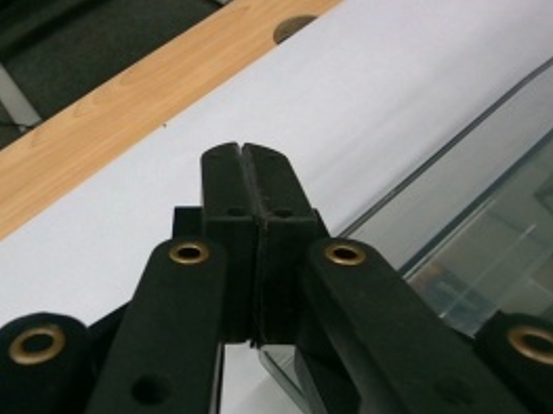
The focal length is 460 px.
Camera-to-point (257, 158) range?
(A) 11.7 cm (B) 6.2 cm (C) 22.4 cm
(A) 11.7 cm
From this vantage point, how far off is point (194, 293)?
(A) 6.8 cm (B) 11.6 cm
(A) 6.8 cm
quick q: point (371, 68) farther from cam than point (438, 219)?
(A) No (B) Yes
(B) Yes
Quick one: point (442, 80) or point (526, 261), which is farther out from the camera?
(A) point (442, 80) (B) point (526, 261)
(A) point (442, 80)
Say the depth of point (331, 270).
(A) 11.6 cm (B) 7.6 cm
(B) 7.6 cm
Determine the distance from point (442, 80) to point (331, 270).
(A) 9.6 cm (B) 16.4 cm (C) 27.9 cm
(C) 27.9 cm
